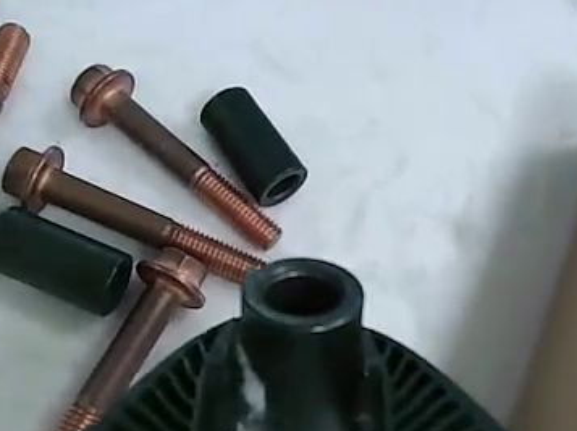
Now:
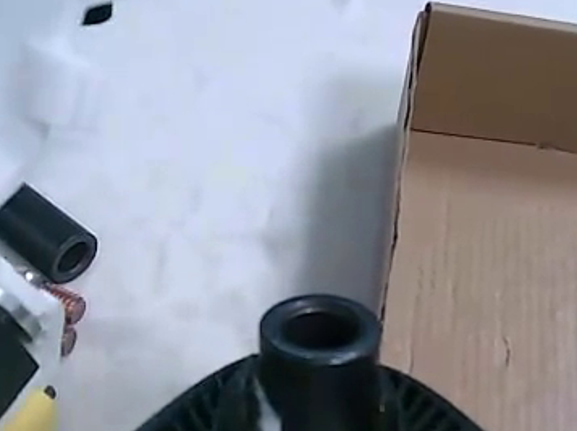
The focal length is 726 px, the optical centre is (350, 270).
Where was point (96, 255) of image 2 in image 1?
[298, 189]
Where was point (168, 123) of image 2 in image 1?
[387, 82]
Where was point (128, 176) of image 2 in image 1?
[340, 123]
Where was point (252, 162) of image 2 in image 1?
[459, 145]
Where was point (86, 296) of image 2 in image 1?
[281, 229]
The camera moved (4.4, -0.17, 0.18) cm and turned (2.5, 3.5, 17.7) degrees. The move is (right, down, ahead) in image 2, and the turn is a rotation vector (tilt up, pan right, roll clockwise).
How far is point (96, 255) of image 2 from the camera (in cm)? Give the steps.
Same point in image 1: (298, 189)
Lens distortion: small
Corrected for the turn = (298, 189) rotated by (-2.5, -3.5, -17.7) degrees = (237, 246)
Disparity in x = 237 − 96 = 141 px
Pixels from centre = 237 − 350 = -113 px
Depth = (focal length × move right − pixels from centre × move ahead) / disparity = (726 × 4.4 − (-113) × 0.18) / 141 = (3194.4 − (-20.34)) / 141 = 3214.74 / 141 = 22.8 cm
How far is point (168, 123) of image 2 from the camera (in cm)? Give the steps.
Same point in image 1: (387, 82)
Lens distortion: small
Corrected for the turn = (387, 82) rotated by (-2.5, -3.5, -17.7) degrees = (290, 119)
Disparity in x = 290 − 168 = 122 px
Pixels from centre = 290 − 350 = -60 px
Depth = (focal length × move right − pixels from centre × move ahead) / disparity = (726 × 4.4 − (-60) × 0.18) / 122 = (3194.4 − (-10.8)) / 122 = 3205.2 / 122 = 26.3 cm
